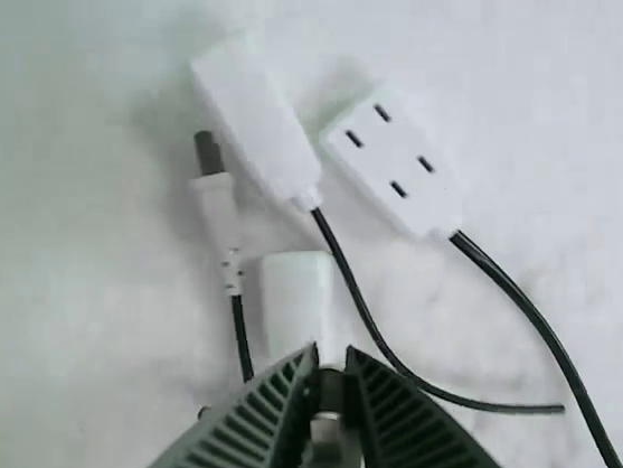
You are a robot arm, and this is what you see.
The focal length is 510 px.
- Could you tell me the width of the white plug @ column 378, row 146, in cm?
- 2.5cm.
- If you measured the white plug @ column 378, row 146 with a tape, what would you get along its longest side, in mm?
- 53mm.
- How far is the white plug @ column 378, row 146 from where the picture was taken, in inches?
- 5.9in.
